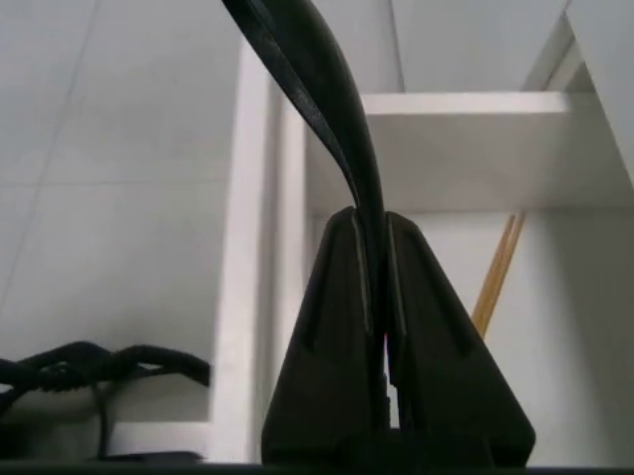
A string stretched from pixel (130, 28) to pixel (69, 422) would measure 93.5 cm.
Along the camera's viewing axis, pixel (532, 223) is 38.5 cm out.
Pixel (493, 110) lies at a distance from pixel (624, 286) of about 20.6 cm.
Relative to pixel (493, 110), pixel (69, 422) is further back by 19.3 cm.
Measured from the camera, the closer of pixel (624, 286) and pixel (105, 38) is pixel (624, 286).
The vector from pixel (204, 139) to pixel (105, 38) has a length of 42.2 cm.
Depth-wise, of pixel (130, 28) and pixel (204, 139), the nearer is pixel (204, 139).
